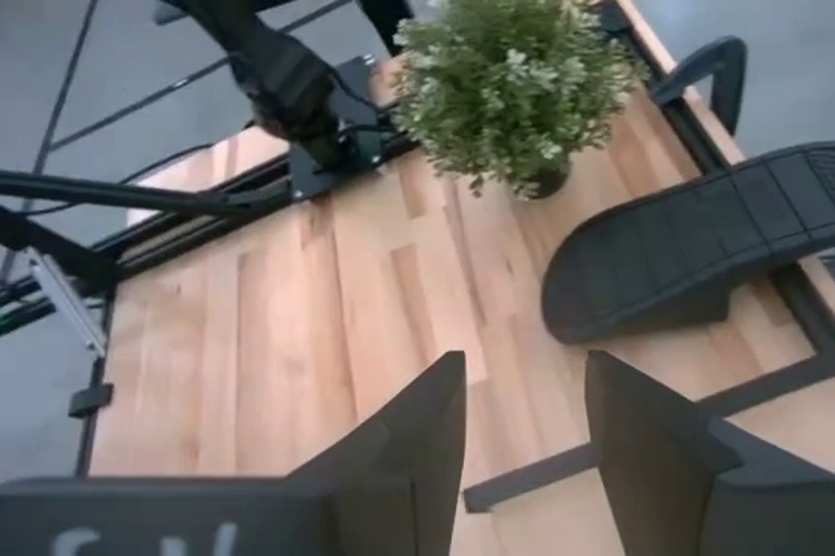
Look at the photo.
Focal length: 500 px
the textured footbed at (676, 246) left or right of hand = right
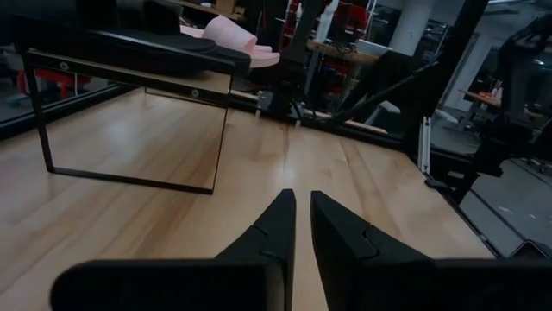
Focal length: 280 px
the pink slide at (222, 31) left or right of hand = left
